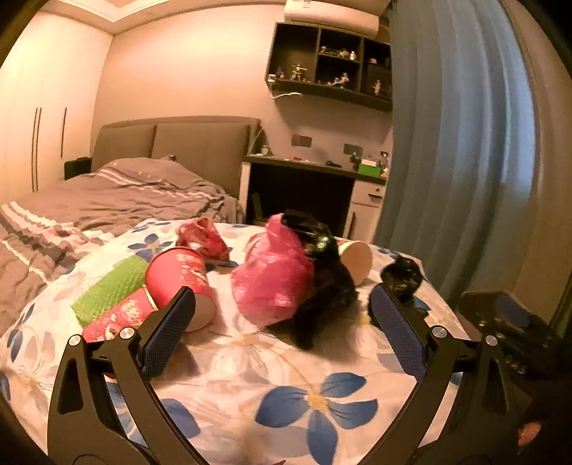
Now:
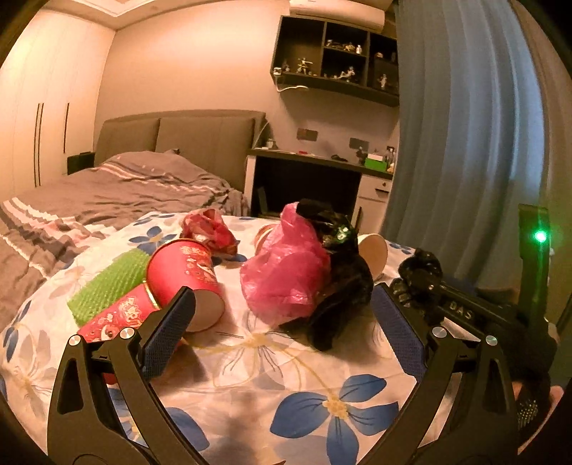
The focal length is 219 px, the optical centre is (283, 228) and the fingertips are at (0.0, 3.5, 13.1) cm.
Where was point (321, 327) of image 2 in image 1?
[302, 328]
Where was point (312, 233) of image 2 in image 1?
[296, 242]
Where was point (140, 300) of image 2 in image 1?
[140, 302]
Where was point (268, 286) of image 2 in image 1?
[255, 290]
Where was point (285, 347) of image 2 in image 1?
[270, 346]
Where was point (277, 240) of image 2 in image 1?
[264, 248]
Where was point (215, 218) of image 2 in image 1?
[208, 227]
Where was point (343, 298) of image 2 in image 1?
[322, 302]
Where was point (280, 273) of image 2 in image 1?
[266, 278]
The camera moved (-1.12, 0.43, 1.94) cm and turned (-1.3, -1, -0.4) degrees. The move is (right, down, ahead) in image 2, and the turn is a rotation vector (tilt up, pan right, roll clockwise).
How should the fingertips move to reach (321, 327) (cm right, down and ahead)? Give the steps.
Same point in image 1: (302, 328)
Lens distortion: too large to triangulate
Depth ≈ 16.4 cm
Right of the camera ≈ 3.1 cm
Down from the camera ≈ 8.1 cm
Offset = (right, down, depth) - fingertips = (3.1, 8.1, 16.4) - (0.0, 3.5, 13.1) = (3.1, 4.6, 3.3) cm
If I closed now, would that point be between the fingertips? no
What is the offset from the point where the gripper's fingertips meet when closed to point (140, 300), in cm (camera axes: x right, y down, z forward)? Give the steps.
Same point in image 1: (140, 302)
Lens distortion: too large to triangulate
Depth ≈ 12.0 cm
Right of the camera ≈ -9.8 cm
Down from the camera ≈ 5.0 cm
Offset = (right, down, depth) - fingertips = (-9.8, 5.0, 12.0) - (0.0, 3.5, 13.1) = (-9.8, 1.5, -1.1) cm
If I closed now, would that point be between the fingertips? no
